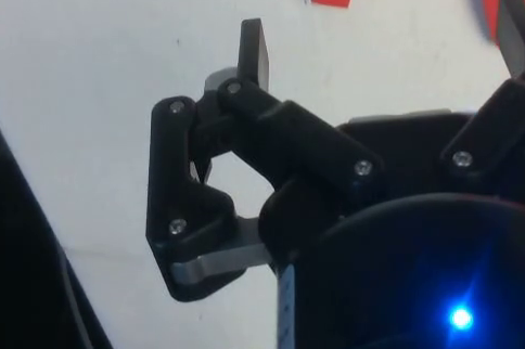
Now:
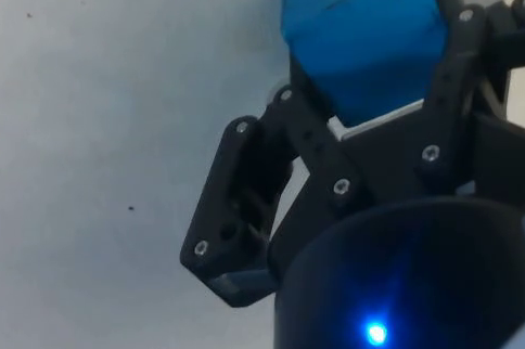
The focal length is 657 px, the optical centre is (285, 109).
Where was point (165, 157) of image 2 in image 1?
out of view
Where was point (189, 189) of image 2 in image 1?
out of view
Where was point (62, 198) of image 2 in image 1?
out of view
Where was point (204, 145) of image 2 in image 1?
out of view
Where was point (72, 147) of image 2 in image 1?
out of view
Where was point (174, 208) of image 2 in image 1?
out of view
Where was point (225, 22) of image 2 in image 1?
out of view
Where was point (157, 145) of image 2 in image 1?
out of view
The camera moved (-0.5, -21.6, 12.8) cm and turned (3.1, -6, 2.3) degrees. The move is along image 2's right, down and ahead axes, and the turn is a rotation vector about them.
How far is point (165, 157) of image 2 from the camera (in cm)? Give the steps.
In image 1: out of view, so can't triangulate
Depth ~ 31.7 cm
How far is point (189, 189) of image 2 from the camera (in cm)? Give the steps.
In image 1: out of view, so can't triangulate
Depth ~ 32.9 cm
